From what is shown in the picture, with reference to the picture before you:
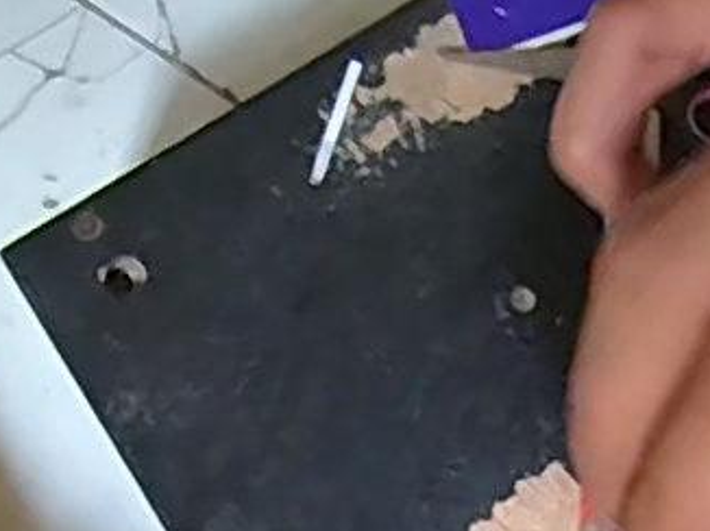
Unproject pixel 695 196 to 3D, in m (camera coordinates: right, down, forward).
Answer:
(0.046, -0.009, 0.166)

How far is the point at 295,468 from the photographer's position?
39.4 centimetres

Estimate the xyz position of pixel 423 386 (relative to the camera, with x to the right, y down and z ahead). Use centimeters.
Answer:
(2.2, 3.9, 39.9)

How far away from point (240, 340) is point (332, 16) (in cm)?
22.2

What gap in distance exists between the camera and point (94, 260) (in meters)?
0.409

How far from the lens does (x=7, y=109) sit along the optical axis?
55.5 cm

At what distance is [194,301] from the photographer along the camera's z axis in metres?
0.407

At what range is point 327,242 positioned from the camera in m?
0.410

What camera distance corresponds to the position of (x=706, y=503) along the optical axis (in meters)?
0.164

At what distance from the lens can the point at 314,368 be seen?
40.0 cm

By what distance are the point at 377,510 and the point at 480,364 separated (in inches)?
2.25

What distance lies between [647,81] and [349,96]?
0.757ft

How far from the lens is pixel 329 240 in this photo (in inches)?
16.16

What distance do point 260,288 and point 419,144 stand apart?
74 millimetres

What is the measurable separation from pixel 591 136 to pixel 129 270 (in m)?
0.236

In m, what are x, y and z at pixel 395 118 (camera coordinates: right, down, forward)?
(0.014, -0.051, 0.422)

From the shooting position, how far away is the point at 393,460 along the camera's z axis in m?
0.395
